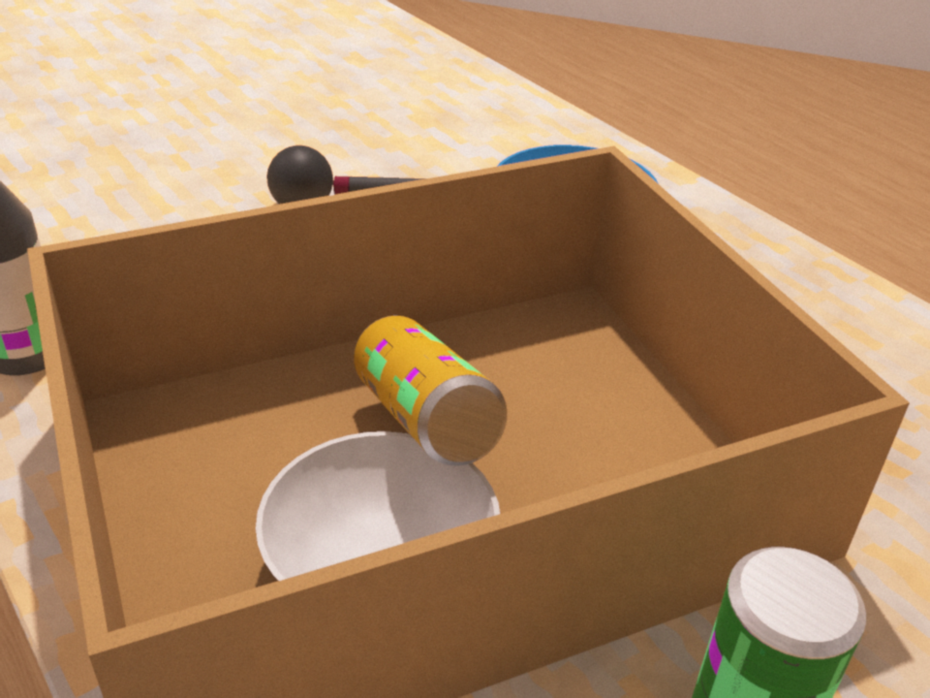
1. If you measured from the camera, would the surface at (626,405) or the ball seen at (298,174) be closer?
The surface at (626,405).
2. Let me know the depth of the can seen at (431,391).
0.531 meters.
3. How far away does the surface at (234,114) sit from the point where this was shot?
1.004 meters.
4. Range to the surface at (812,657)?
0.369 meters.
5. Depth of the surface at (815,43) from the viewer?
3.520 meters.
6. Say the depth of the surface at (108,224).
0.833 meters.
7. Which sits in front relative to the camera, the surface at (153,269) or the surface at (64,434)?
The surface at (64,434).
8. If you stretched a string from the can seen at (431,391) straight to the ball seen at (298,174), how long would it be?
0.354 meters.
